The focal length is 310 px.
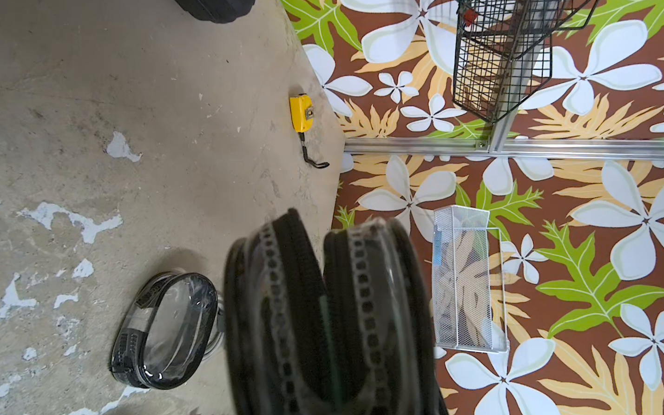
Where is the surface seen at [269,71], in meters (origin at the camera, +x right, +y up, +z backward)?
(-0.094, 0.194, -0.489)

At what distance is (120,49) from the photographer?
0.902ft

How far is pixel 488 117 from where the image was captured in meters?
0.682

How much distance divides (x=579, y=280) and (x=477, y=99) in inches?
16.66

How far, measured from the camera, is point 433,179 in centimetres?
82.2

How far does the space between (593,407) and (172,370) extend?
0.735m

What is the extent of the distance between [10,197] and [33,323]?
0.274 ft

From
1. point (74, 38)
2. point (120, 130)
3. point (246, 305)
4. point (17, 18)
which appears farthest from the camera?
point (120, 130)

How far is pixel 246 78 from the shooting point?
438mm

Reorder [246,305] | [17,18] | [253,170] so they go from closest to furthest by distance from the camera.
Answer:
1. [246,305]
2. [17,18]
3. [253,170]

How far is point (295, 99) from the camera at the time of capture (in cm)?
54.5

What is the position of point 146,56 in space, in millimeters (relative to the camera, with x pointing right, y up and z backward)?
(-169, 128, -298)

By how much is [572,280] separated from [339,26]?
0.678 meters

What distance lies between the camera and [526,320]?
646mm

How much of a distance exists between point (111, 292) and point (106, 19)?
211mm

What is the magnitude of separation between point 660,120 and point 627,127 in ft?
0.160

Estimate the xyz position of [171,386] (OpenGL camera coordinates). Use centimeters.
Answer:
(-14.8, -15.6, -29.4)

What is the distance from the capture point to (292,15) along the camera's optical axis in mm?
551

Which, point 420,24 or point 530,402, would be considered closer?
point 420,24

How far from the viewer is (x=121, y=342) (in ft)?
0.914

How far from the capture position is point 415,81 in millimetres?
643

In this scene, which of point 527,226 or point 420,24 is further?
point 527,226

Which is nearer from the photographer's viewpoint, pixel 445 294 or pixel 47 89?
pixel 47 89
